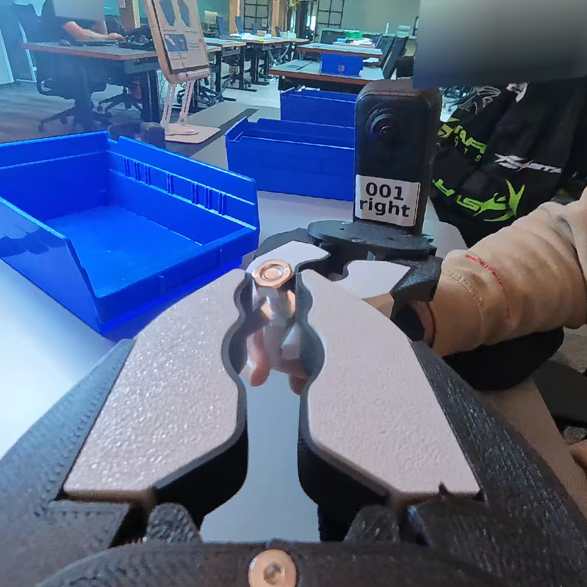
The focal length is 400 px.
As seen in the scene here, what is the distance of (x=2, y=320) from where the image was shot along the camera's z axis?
0.357m

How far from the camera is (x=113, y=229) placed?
525 mm

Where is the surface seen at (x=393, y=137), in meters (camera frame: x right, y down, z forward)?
(0.054, -0.085, 0.226)

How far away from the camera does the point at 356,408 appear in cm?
7.8

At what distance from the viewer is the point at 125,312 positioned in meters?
0.347

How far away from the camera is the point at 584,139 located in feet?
2.764

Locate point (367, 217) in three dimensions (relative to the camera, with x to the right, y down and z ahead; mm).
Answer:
(48, -49, 268)

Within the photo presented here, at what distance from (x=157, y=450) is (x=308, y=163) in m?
0.751

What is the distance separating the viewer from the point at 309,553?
0.169ft

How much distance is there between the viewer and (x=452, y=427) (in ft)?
0.247

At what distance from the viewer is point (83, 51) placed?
2715mm

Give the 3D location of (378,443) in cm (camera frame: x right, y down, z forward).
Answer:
(1.5, 2.7, 7.2)

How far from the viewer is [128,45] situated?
3.278 m
